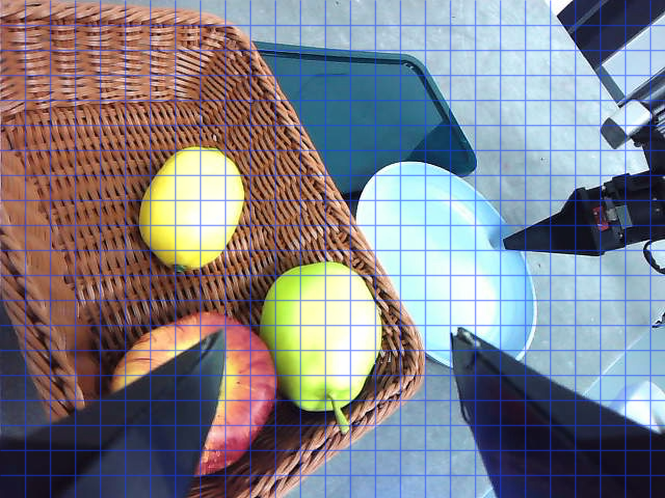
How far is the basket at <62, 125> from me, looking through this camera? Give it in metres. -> 0.301m.
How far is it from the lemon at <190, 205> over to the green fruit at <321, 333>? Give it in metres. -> About 0.101m.
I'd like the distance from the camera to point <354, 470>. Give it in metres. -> It's 0.305m away.
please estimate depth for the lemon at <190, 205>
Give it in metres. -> 0.260m.
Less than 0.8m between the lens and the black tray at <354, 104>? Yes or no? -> Yes.
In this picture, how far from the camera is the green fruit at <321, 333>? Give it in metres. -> About 0.244m from the camera.
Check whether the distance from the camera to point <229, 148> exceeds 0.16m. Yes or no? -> Yes.
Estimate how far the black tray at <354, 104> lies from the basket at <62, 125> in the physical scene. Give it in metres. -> Just about 0.262m.
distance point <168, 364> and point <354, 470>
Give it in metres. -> My estimate is 0.253m.
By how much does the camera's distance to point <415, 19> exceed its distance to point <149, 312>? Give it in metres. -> Roughly 0.341m.
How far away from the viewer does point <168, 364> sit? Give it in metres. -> It's 0.087m away.
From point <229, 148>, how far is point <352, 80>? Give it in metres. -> I'd say 0.193m.
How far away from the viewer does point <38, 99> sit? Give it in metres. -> Around 0.295m.
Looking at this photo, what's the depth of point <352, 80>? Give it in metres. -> Estimated at 0.486m.
